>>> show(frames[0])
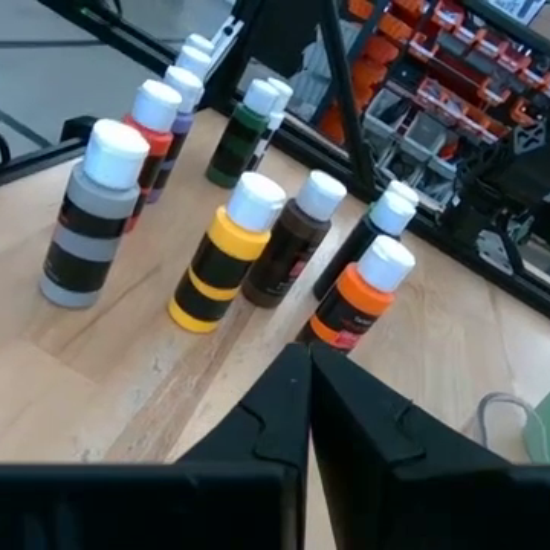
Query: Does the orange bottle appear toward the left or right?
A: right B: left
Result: A: right
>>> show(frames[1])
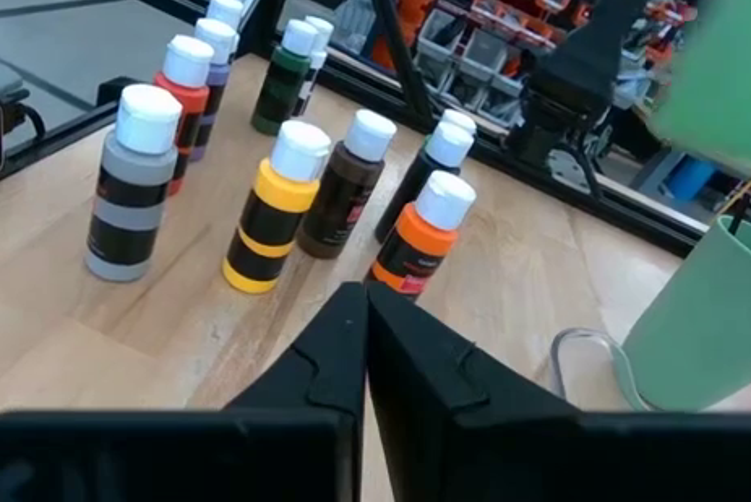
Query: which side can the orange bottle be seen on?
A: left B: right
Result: A: left
